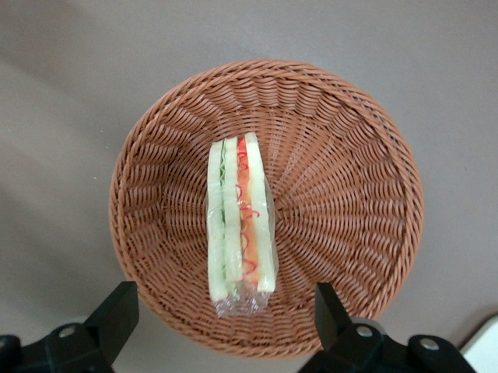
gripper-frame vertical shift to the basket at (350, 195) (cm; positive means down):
-2.1
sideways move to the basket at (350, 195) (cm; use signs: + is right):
11.7
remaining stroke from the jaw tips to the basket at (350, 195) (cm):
15.7
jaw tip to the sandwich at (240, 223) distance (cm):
7.8
